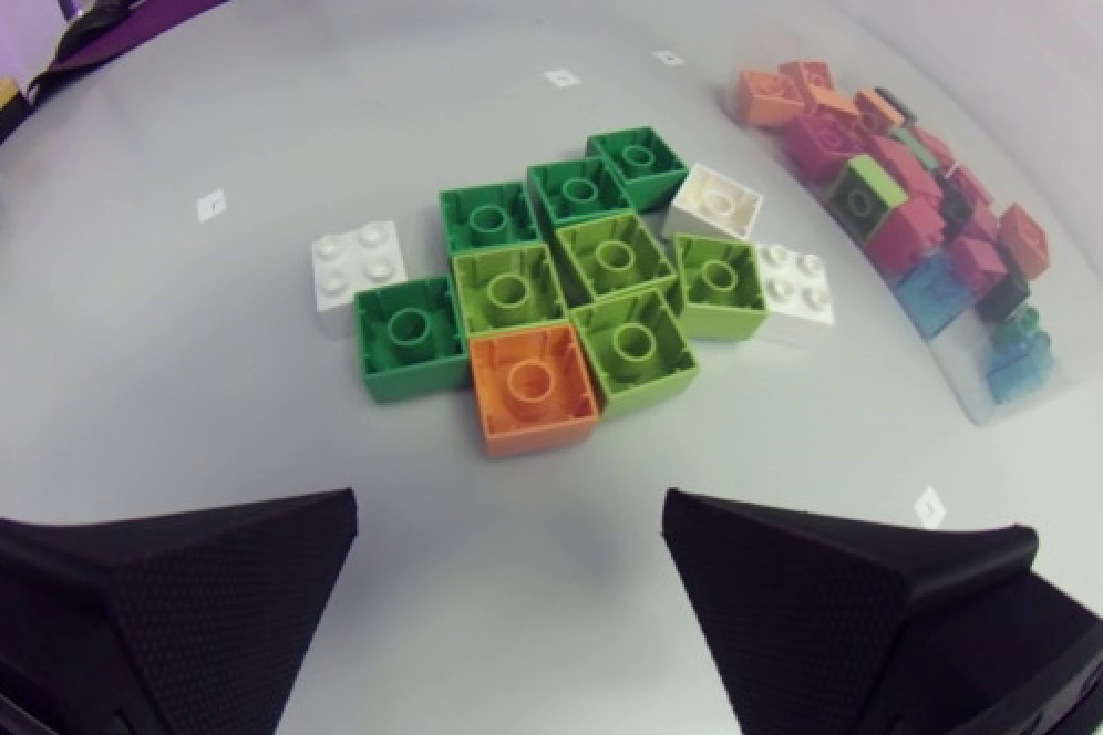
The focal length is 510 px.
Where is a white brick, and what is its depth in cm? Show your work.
Position in the image: (359, 264)
Edge pixels: (314, 289), (405, 267)
Apparent span = sqrt((405 - 314)^2 + (289 - 267)^2) = 94 px
Actual span ≈ 3.1 cm
Depth = focal length * actual span / apparent span = 510 * 3.1 / 94 = 16.8 cm
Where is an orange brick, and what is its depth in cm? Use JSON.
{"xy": [534, 381], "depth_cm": 14.8}
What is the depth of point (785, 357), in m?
0.173
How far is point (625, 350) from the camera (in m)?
0.158
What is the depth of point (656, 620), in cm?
13.3
